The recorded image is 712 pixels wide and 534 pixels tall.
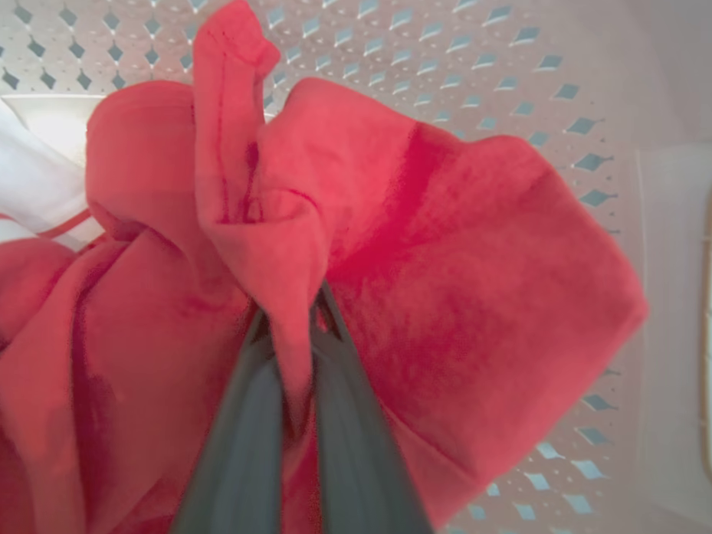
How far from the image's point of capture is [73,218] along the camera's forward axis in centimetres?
13.8

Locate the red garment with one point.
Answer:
[247,224]

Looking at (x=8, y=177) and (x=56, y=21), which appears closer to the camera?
(x=56, y=21)

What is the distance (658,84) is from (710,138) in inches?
0.81

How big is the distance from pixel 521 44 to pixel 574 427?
0.442ft

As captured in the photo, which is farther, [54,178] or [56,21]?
[54,178]

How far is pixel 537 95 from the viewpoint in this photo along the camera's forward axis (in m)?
0.13

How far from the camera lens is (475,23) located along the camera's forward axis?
119mm

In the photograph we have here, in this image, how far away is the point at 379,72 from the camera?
143mm

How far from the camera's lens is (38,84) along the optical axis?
118 mm

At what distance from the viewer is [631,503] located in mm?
132

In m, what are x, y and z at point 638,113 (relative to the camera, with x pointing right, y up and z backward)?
(0.085, 0.046, -0.119)

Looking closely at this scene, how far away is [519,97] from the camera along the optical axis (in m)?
0.14

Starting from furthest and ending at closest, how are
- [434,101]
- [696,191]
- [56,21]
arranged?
1. [434,101]
2. [696,191]
3. [56,21]

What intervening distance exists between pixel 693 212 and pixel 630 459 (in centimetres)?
8.3

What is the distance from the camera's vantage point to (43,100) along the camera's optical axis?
124 millimetres

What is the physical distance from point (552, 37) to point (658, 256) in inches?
2.99

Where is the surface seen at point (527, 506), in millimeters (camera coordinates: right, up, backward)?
(66, -93, -152)
